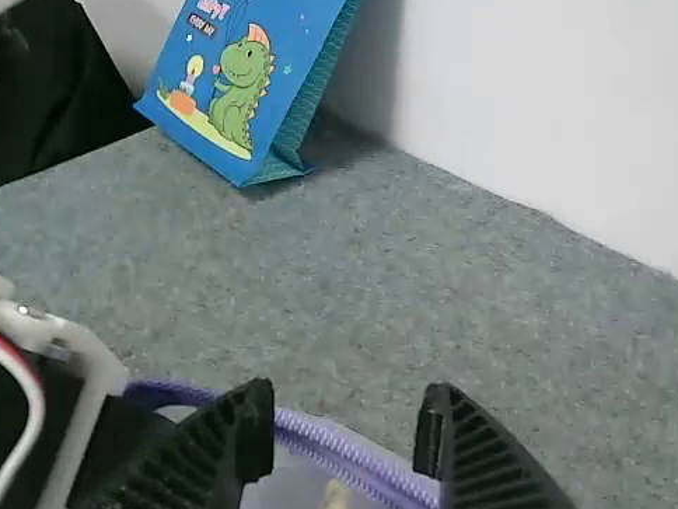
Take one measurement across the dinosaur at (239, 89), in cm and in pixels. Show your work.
Actual size ~ 10.5 cm
Endpoints: (226, 137), (257, 25)
Apparent size = sqrt((257 - 226)**2 + (137 - 25)**2) = 116 px
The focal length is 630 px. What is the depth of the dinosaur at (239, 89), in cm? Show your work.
Distance = focal length * actual size / apparent size = 630 * 10.5 / 116 = 57.0 cm
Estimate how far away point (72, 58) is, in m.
0.783
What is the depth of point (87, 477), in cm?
12.9
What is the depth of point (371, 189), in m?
0.570
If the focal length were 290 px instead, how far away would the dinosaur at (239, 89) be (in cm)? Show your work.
Distance = focal length * actual size / apparent size = 290 * 10.5 / 116 = 26.2 cm
